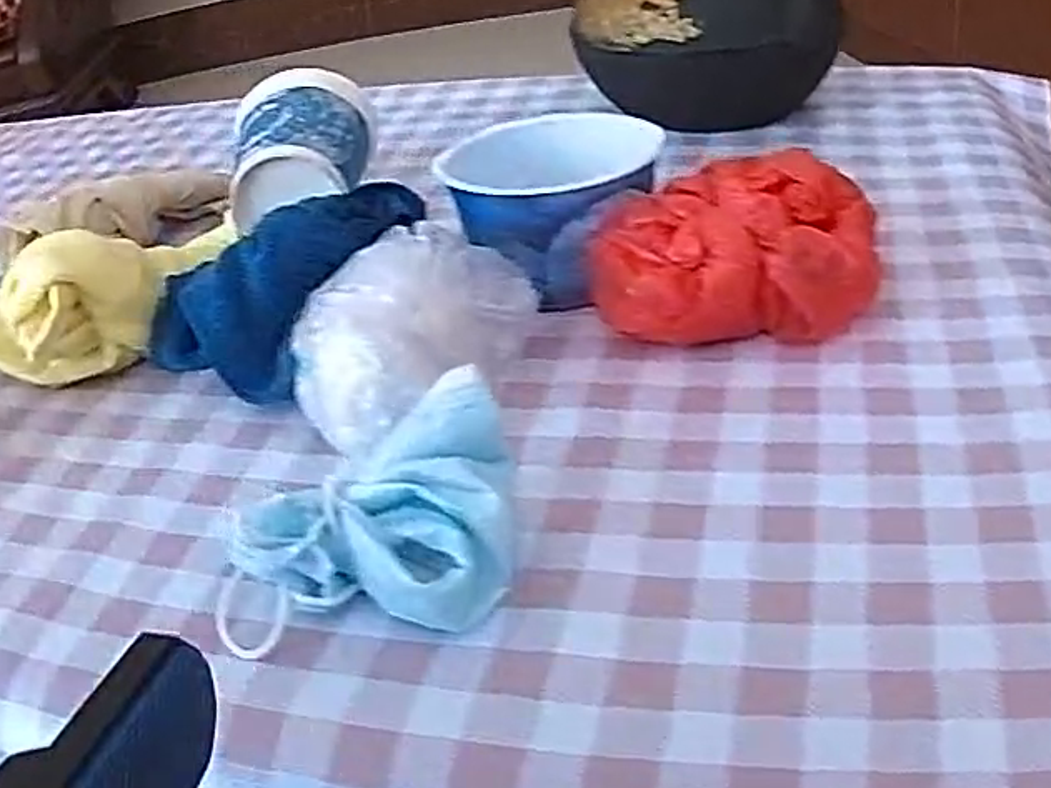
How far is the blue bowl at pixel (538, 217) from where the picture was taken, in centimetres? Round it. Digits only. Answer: 35
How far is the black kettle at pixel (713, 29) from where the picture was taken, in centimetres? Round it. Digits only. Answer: 48
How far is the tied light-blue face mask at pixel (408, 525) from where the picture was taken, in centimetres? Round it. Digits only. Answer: 24
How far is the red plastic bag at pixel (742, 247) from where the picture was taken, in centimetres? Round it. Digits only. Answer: 32
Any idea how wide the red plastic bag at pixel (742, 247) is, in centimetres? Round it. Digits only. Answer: 6
